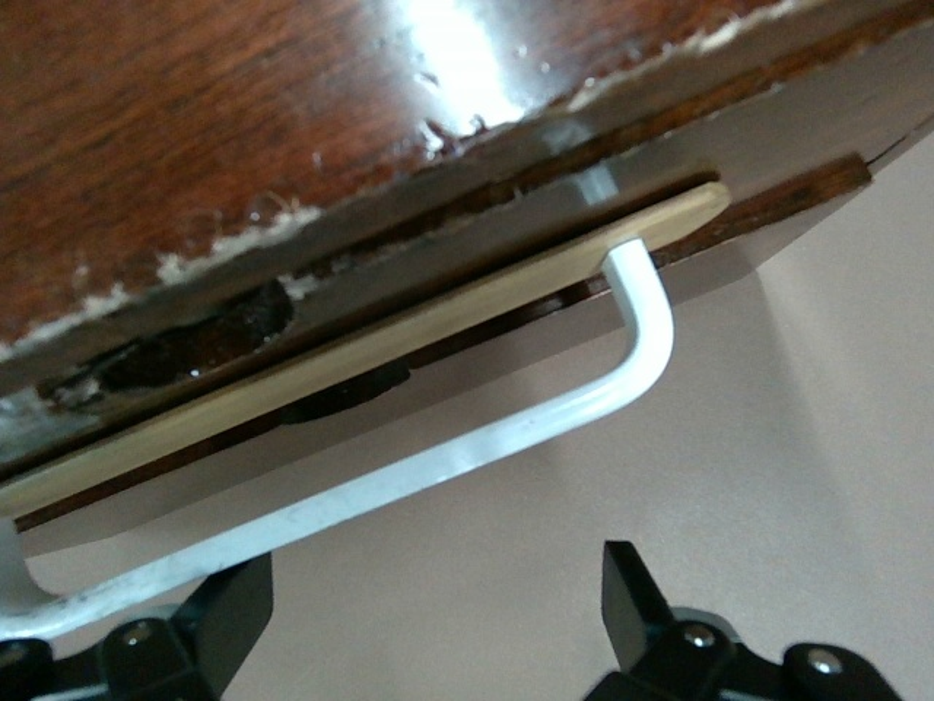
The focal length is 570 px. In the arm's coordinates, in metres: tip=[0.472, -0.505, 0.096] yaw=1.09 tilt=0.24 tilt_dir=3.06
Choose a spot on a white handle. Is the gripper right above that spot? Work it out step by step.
White handle: at (31, 612)
Going straight down, the gripper lands at: (472, 517)
Error right in the picture ~ -0.077 m
Error up in the picture ~ 0.004 m
Picture right, in the arm's axes = (cos(yaw), sin(yaw)) = (cos(1.09), sin(1.09)) = (0.462, 0.887)
Picture up, in the arm's axes = (-sin(yaw), cos(yaw)) = (-0.887, 0.462)
Move = error right * picture right + error up * picture up = -0.077 * (0.462, 0.887) + 0.004 * (-0.887, 0.462) = (-0.039, -0.066) m
New position = tip + move = (0.472, -0.505) + (-0.039, -0.066) = (0.433, -0.571) m
Distance to move = sqrt((-0.039)**2 + (-0.066)**2) = 0.077 m
Lined up (within 0.02 m)? 0.077 >= 0.02, so no
